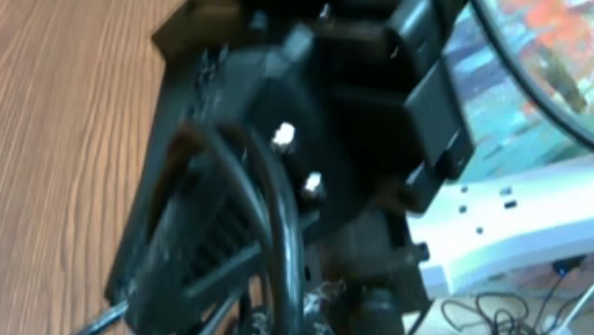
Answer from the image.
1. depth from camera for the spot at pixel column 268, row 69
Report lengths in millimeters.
~136 mm
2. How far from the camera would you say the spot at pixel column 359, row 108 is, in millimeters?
~149 mm
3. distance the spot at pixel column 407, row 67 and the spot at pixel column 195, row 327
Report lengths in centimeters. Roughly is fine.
~9 cm
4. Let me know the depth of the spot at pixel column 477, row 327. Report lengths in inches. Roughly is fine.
~60 in
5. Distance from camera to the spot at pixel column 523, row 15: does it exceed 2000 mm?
no
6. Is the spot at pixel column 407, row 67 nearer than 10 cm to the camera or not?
no
